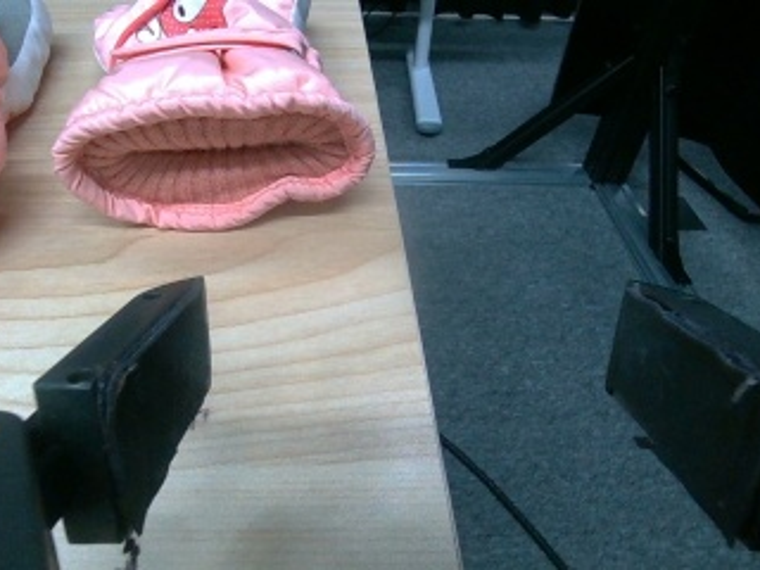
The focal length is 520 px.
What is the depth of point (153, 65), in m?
0.17
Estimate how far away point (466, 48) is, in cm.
180.2
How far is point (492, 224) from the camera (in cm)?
114.3
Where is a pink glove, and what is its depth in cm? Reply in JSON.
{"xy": [212, 131], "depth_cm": 15.9}
